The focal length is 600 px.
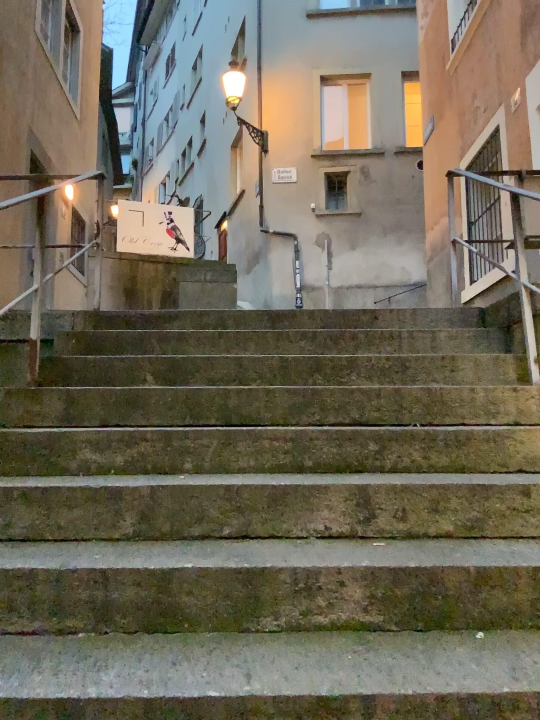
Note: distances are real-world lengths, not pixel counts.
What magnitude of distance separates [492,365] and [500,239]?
1.11 m

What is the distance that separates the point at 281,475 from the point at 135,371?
1156 mm

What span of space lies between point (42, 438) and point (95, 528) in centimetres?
57

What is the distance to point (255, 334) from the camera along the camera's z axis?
11.0 feet

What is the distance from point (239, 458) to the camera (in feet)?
6.90

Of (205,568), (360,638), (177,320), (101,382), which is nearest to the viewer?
(360,638)

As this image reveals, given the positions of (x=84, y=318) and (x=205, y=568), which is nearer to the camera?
(x=205, y=568)

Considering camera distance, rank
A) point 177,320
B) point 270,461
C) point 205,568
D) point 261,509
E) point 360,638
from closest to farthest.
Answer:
point 360,638 < point 205,568 < point 261,509 < point 270,461 < point 177,320

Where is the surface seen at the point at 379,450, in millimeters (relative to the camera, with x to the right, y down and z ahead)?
(397, 350, 2137)

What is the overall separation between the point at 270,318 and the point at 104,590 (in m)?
2.36

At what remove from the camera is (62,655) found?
134 cm

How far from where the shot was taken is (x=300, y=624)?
1465 millimetres

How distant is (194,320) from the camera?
359cm

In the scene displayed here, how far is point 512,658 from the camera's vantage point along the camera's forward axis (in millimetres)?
1316

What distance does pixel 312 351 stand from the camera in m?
3.08

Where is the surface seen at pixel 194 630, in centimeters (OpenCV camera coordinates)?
(-18, 68, 146)

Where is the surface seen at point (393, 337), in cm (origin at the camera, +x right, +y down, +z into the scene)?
(67, -8, 319)

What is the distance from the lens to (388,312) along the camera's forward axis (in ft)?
11.1

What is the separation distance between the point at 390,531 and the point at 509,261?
2259 millimetres

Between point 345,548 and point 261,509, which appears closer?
point 345,548

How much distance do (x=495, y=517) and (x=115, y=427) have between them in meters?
1.41

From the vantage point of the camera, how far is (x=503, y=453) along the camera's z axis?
210 cm

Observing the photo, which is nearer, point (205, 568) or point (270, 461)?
point (205, 568)
